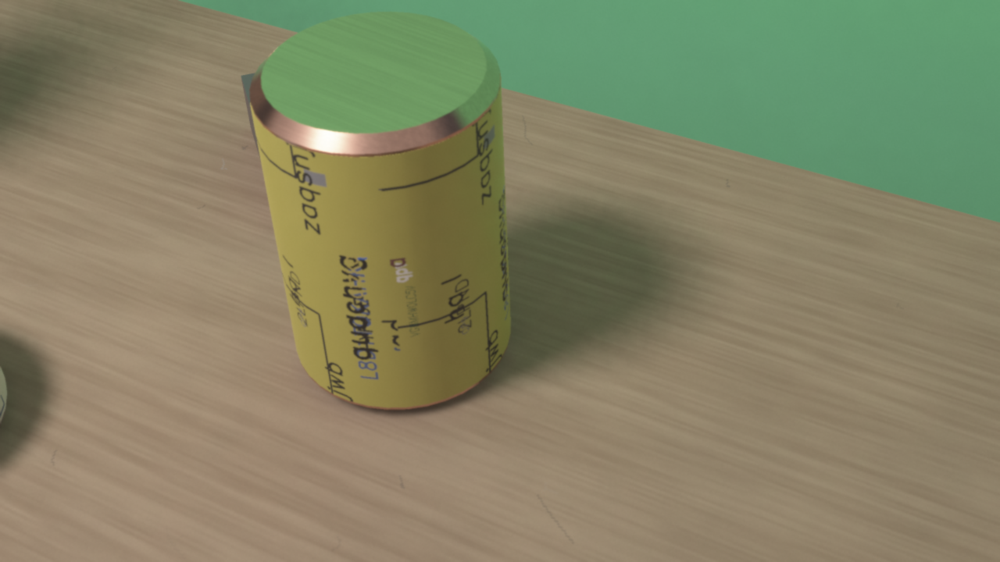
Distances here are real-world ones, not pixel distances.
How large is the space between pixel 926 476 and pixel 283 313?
0.223 meters

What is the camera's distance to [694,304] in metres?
0.469

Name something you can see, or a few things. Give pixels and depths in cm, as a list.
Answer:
- can (388,204): 37.5 cm

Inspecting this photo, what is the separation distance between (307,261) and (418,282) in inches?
1.35

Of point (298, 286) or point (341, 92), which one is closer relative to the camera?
point (341, 92)

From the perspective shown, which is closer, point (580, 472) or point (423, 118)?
point (423, 118)

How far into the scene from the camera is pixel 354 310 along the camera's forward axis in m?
0.403

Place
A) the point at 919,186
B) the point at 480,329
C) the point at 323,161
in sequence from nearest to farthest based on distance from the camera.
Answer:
the point at 323,161, the point at 480,329, the point at 919,186

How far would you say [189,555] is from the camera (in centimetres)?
39.4

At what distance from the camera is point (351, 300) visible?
0.400 m

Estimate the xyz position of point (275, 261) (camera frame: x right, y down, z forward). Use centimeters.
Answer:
(-8.4, -0.7, 49.4)

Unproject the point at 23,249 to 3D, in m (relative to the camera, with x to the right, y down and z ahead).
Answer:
(-0.182, -0.012, 0.505)

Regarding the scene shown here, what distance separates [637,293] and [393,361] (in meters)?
0.104

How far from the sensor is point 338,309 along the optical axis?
1.328 feet

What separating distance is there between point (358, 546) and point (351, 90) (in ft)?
0.441

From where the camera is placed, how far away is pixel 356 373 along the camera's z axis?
42.2 centimetres

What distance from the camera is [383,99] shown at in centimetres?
37.5

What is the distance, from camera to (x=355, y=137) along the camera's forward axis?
1.191 feet
